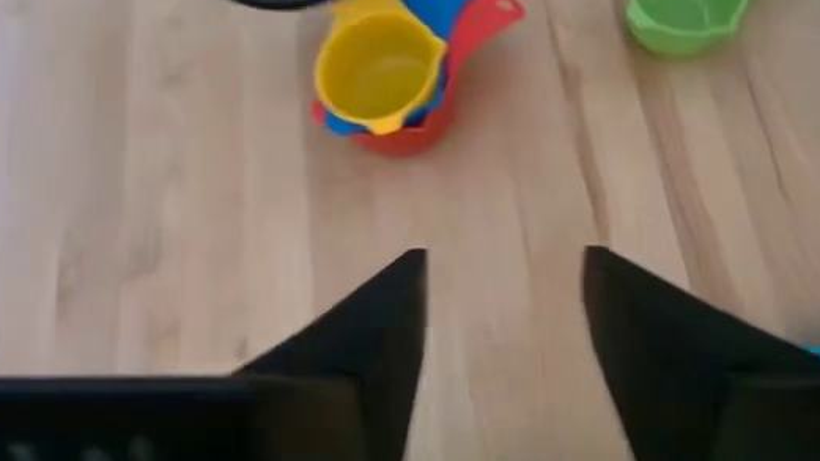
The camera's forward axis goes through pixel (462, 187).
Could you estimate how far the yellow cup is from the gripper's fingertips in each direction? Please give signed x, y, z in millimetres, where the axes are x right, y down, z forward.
(-62, -110, 228)
